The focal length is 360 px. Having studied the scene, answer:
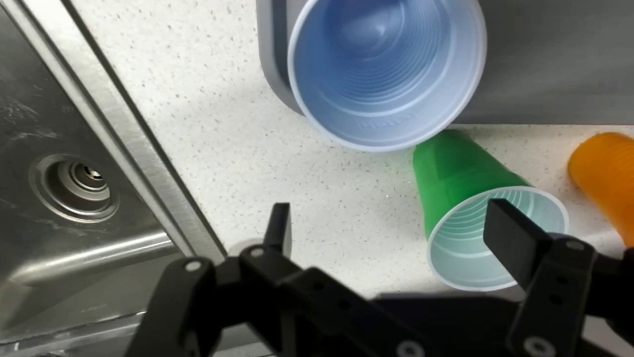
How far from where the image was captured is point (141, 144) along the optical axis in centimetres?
32.2

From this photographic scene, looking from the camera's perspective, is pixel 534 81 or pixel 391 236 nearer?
pixel 534 81

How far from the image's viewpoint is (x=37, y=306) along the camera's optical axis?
1.733ft

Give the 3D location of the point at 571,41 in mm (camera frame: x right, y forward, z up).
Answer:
(197, 283, 104)

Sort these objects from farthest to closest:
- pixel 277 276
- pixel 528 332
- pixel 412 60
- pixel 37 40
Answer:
pixel 37 40, pixel 412 60, pixel 277 276, pixel 528 332

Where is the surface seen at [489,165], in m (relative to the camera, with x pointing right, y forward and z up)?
(0.117, 0.252, 0.006)

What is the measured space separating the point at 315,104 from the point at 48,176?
0.50 m

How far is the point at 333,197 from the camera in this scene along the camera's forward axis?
14.30 inches

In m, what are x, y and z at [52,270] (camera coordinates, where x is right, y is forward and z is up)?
(-0.411, 0.555, -0.147)

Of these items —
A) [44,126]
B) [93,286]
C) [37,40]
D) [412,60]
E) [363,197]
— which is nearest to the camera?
[412,60]

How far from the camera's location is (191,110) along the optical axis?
0.31 m

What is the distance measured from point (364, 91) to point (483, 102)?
12.6cm

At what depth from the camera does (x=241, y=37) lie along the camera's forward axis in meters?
0.28

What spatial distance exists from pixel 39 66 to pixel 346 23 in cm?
37.0

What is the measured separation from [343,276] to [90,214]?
39.5cm

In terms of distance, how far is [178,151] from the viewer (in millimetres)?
331

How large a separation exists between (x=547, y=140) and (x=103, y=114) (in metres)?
0.40

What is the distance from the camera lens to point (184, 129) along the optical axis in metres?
0.32

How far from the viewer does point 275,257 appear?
4.36 inches

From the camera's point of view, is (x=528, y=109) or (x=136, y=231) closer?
(x=528, y=109)

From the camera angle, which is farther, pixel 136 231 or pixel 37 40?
pixel 136 231

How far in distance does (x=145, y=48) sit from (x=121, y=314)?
35.8 centimetres

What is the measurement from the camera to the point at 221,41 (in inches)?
11.01
